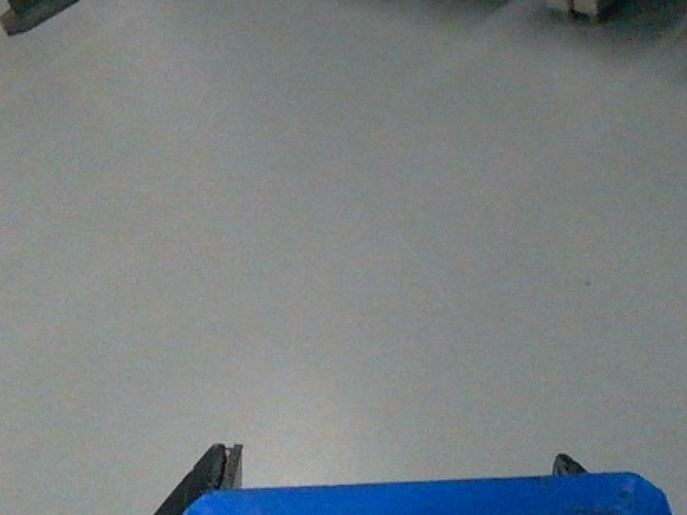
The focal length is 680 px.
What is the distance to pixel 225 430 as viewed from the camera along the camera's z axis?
950 millimetres

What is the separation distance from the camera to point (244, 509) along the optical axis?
2.37 inches

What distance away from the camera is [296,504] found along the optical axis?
0.065 meters

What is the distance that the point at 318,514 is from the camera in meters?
0.064
